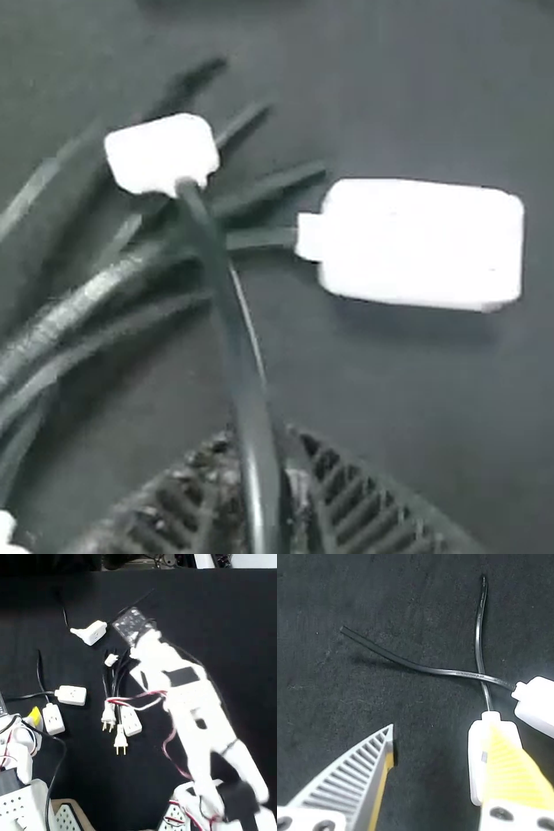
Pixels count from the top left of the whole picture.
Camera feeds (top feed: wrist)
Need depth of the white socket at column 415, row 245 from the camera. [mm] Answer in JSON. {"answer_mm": 205}
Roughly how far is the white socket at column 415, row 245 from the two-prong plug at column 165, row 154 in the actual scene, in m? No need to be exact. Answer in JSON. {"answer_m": 0.07}
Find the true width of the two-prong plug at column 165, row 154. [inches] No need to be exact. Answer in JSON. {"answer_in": 1}
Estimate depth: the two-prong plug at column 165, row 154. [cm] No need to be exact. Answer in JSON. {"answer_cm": 19}
